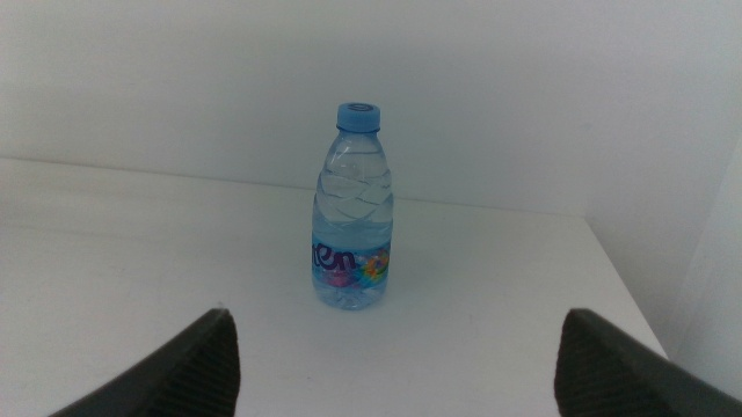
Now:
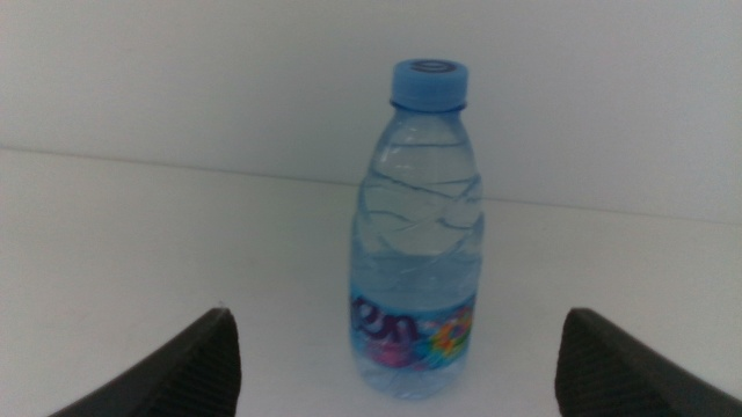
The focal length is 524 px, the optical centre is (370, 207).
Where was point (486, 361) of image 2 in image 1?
[399, 292]
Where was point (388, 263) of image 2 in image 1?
[337, 220]
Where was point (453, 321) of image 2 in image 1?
[376, 257]
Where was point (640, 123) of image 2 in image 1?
[508, 142]
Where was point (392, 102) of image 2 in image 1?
[337, 126]
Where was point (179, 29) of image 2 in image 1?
[174, 67]
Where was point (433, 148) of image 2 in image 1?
[362, 153]
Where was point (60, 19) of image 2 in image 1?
[76, 56]
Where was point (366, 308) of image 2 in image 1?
[324, 250]
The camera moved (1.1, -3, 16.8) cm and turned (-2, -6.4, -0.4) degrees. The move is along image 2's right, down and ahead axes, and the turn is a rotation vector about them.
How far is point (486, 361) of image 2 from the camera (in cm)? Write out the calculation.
Same point in image 1: (399, 292)
Lens distortion: small
Without the rotation = (399, 292) rotated by (2, 6.4, 0.4) degrees = (457, 275)
Shift in y = 275 - 361 = -86 px
Pixels from centre = 275 - 207 = 68 px
Depth = (focal length × move down - pixels from centre × move ahead) / shift = (524 × (-3) - 68 × 16.8) / (-86) = (-1572 - 1142.4) / (-86) = -2714.4 / (-86) = 31.6 cm
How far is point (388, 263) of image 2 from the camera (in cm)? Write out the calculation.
Same point in image 1: (337, 220)
Lens distortion: small
Without the rotation = (337, 220) rotated by (2, 6.4, 0.4) degrees = (396, 202)
Shift in y = 202 - 263 = -61 px
Pixels from centre = 202 - 207 = -5 px
Depth = (focal length × move down - pixels from centre × move ahead) / shift = (524 × (-3) - (-5) × 16.8) / (-61) = (-1572 - (-84)) / (-61) = -1488 / (-61) = 24.4 cm
